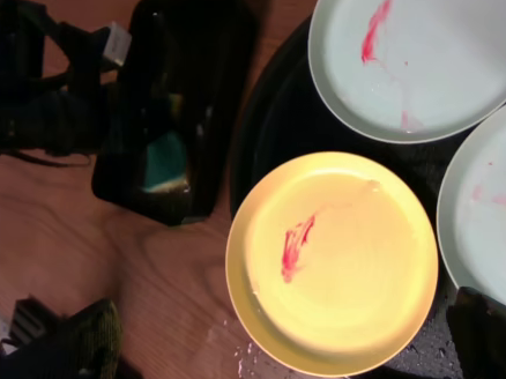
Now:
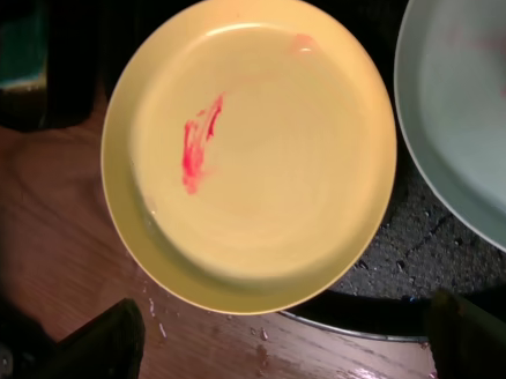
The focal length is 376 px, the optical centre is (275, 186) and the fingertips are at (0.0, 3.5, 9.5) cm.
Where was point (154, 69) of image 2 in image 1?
[269, 193]
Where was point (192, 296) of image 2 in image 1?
[283, 358]
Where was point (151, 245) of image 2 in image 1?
[254, 317]
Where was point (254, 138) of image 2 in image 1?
[336, 247]
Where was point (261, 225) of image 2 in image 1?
[336, 311]
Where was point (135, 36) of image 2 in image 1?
[254, 166]
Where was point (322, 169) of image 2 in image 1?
[384, 273]
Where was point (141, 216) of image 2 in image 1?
[248, 294]
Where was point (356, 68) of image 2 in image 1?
[409, 206]
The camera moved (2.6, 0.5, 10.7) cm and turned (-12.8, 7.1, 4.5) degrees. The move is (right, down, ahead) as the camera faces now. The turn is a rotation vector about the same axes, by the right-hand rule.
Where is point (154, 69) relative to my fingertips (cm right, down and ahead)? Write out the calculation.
In image 1: (269, 193)
Lens distortion: small
Without the rotation = (269, 193) rotated by (12.8, -7.1, -4.5) degrees = (218, 110)
Parallax in x = 218 - 154 = 64 px
Pixels from centre = 218 - 275 = -57 px
Depth = (focal length * move right - pixels from centre * move ahead) / parallax = (376 * 2.6 - (-57) * 10.7) / 64 = (977.6 - (-609.9)) / 64 = 1587.5 / 64 = 24.8 cm
Right of the camera = (x - centre x) * depth / focal length = (154 - 275) * 24.8 / 376 = -8.0 cm
Down from the camera = (y - centre y) * depth / focal length = (69 - 186) * 24.8 / 376 = -7.7 cm
From the fingertips = (right, down, depth) - fingertips = (-8.0, -7.7, 24.8) - (0.0, 3.5, 9.5) = (-8.0, -11.2, 15.3) cm
Between the fingers? no
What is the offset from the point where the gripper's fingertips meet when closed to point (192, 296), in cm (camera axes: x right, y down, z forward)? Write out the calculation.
In image 1: (283, 358)
Lens distortion: small
Without the rotation = (283, 358) rotated by (12.8, -7.1, -4.5) degrees = (247, 265)
Parallax in x = 247 - 192 = 55 px
Pixels from centre = 247 - 275 = -28 px
Depth = (focal length * move right - pixels from centre * move ahead) / parallax = (376 * 2.6 - (-28) * 10.7) / 55 = (977.6 - (-299.6)) / 55 = 1277.2 / 55 = 23.2 cm
Right of the camera = (x - centre x) * depth / focal length = (192 - 275) * 23.2 / 376 = -5.1 cm
Down from the camera = (y - centre y) * depth / focal length = (296 - 186) * 23.2 / 376 = 6.8 cm
From the fingertips = (right, down, depth) - fingertips = (-5.1, 6.8, 23.2) - (0.0, 3.5, 9.5) = (-5.1, 3.3, 13.7) cm
Between the fingers? no
